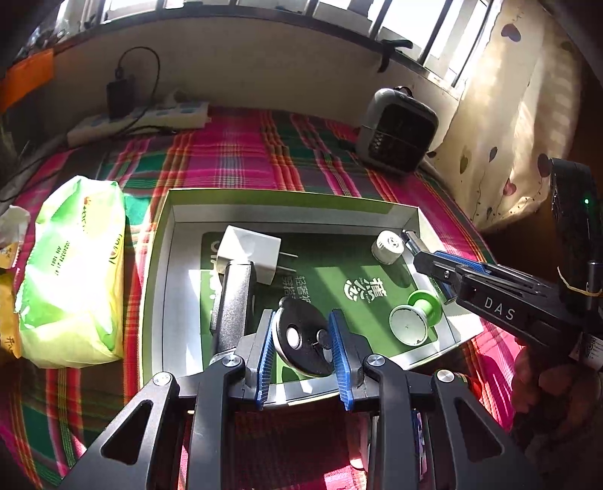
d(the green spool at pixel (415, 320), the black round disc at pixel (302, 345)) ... 91 mm.
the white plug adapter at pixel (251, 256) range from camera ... 149 mm.
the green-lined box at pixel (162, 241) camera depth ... 137 mm.
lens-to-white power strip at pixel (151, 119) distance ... 248 mm.
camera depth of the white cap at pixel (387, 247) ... 195 mm.
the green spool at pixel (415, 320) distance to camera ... 144 mm.
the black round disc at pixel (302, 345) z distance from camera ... 100 mm.
